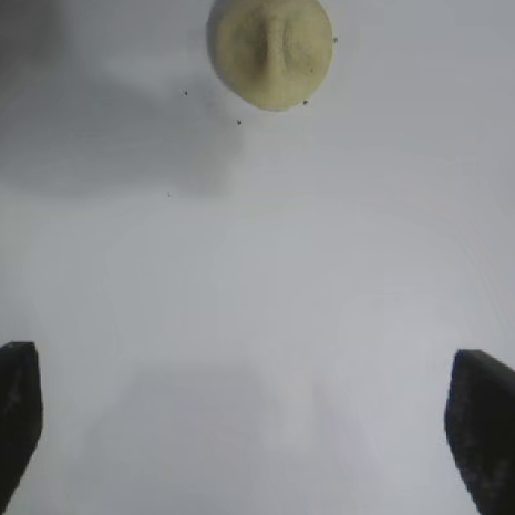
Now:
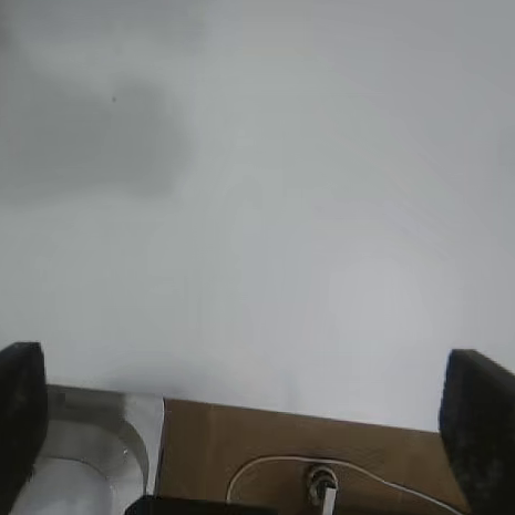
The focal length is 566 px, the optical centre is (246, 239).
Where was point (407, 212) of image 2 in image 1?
hidden
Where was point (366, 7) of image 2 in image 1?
[430, 227]
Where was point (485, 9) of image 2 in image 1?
out of view
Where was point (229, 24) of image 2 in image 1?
[271, 248]
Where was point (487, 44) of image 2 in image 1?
out of view
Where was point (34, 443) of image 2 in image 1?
on the gripper
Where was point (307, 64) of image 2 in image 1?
[357, 291]
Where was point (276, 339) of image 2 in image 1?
out of view
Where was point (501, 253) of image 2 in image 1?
out of view
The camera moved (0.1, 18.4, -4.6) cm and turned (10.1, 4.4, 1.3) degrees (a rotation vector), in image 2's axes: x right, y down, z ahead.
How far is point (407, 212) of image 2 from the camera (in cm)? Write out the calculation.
In image 1: hidden, so can't triangulate
Estimated depth ≈ 35.0 cm
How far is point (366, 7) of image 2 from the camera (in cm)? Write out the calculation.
In image 1: (430, 227)
Lens distortion: small
With the camera's turn undone = (430, 227) rotated by (-10.1, -4.4, -1.3) degrees = (385, 323)
Parallax in y = 323 - 7 = 316 px
Pixels from centre = 323 - 239 = 84 px
Depth = (focal length × move down - pixels from centre × move ahead) / parallax = (566 × 18.4 - 84 × (-4.6)) / 316 = (10414.4 - (-386.4)) / 316 = 10800.8 / 316 = 34.2 cm
